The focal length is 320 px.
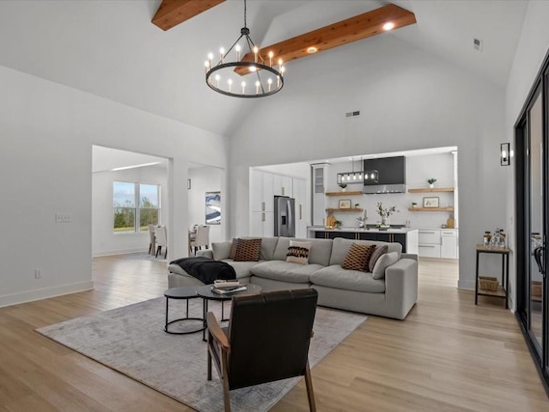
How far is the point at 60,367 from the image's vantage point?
8.66 ft

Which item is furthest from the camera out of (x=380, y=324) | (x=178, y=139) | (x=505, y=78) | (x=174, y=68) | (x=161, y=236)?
(x=161, y=236)

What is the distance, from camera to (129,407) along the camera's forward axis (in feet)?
6.94

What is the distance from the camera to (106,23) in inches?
180

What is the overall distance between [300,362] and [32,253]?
4462mm

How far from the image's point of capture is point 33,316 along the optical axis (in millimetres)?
3900

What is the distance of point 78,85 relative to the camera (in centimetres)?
512

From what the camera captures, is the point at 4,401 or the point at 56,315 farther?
the point at 56,315

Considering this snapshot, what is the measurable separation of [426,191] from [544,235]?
666cm

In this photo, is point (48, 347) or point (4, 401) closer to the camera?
point (4, 401)

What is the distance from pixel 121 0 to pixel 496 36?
15.5 ft

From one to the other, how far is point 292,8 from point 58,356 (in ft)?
19.0

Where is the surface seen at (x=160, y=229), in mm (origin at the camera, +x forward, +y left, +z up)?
(8621, 3023, -615)

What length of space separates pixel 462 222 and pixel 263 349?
473cm

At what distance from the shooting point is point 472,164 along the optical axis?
533 cm

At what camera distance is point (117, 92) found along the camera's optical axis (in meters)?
5.56

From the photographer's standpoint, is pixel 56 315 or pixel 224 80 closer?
pixel 56 315

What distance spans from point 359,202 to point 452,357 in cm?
724

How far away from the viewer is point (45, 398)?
7.25 ft

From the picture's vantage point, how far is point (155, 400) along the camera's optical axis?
2190 mm

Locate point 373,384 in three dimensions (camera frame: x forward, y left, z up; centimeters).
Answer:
(238, -73, -131)

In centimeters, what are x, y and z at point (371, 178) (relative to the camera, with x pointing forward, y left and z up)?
(890, -267, 77)

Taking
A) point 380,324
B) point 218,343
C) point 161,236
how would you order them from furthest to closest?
point 161,236 → point 380,324 → point 218,343
